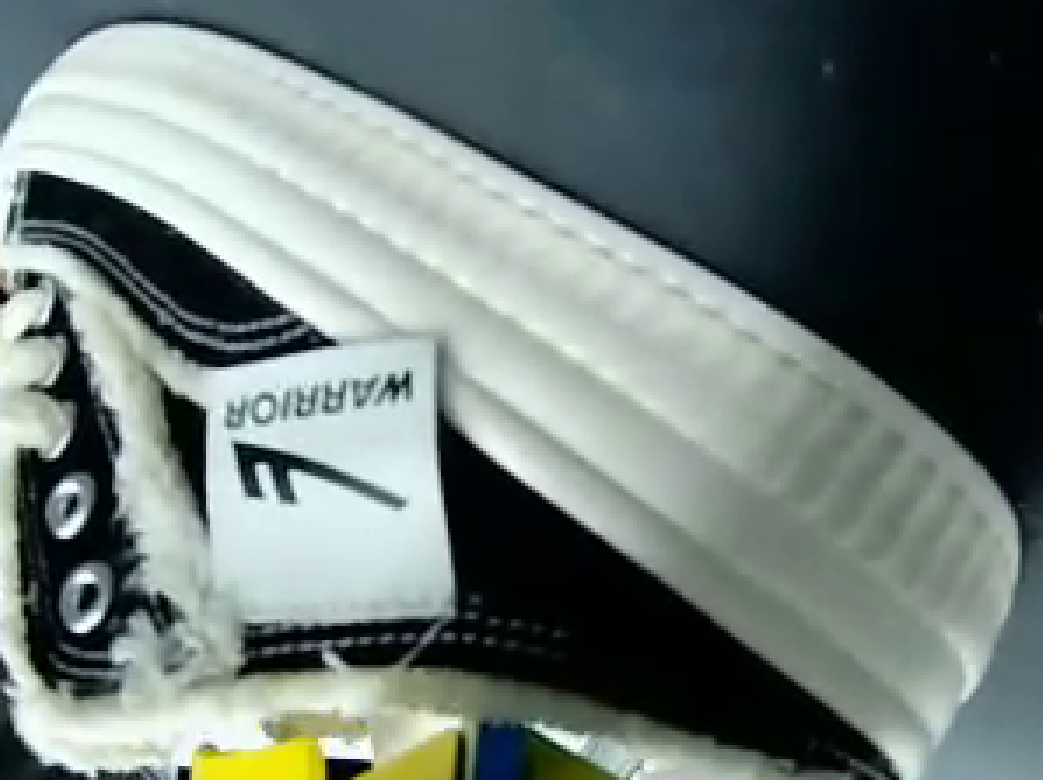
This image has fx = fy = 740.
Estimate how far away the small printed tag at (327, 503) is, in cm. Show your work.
Actual size ≈ 3.5 cm
Edges: (315, 349), (337, 621)
Size in the image = √((337 − 315)² + (621 − 349)²) = 273 px
Depth = focal length × actual size / size in the image = 740 × 3.5 / 273 = 9.5 cm
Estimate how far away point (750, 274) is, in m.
0.083
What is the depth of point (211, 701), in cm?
8.7
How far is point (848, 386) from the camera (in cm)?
8.1
